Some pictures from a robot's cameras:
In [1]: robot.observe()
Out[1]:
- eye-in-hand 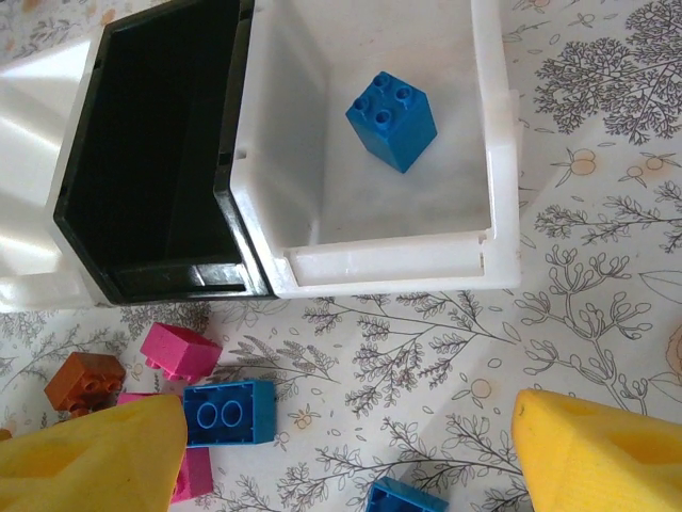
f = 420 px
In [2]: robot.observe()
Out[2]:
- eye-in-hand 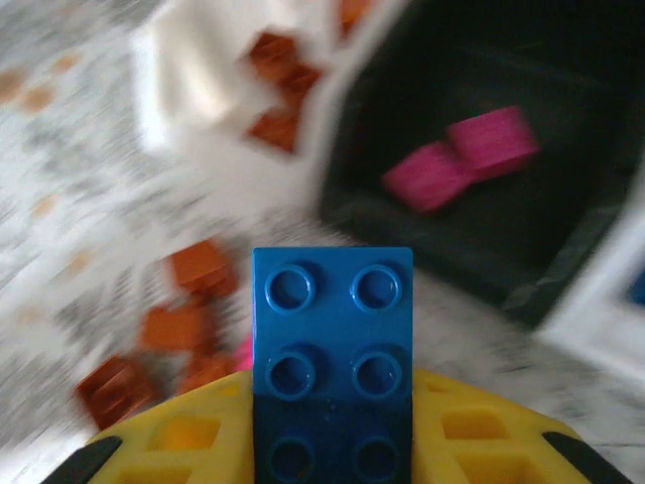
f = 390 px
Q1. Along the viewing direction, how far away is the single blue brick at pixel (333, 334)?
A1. The single blue brick at pixel (333, 334) has a depth from the camera of 77 millimetres.

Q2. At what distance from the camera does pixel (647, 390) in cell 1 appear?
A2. Pixel (647, 390) in cell 1 sits 174 millimetres from the camera.

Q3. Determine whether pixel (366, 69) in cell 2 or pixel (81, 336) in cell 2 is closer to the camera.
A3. When pixel (366, 69) in cell 2 and pixel (81, 336) in cell 2 are compared by distance to the camera, the closer is pixel (366, 69) in cell 2.

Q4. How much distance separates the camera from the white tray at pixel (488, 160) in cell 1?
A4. From the lens, the white tray at pixel (488, 160) in cell 1 is about 155 millimetres away.

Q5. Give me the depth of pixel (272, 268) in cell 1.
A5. The range from the camera to pixel (272, 268) in cell 1 is 209 millimetres.

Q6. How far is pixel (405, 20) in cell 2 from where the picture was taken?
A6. Pixel (405, 20) in cell 2 has a depth from the camera of 184 millimetres.

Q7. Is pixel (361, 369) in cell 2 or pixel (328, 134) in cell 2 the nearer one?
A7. Of pixel (361, 369) in cell 2 and pixel (328, 134) in cell 2, nearest the camera position is pixel (361, 369) in cell 2.

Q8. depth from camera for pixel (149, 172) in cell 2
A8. Along the camera's viewing axis, pixel (149, 172) in cell 2 is 272 millimetres out.

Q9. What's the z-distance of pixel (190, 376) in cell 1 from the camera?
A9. The estimated depth of pixel (190, 376) in cell 1 from the camera is 243 millimetres.

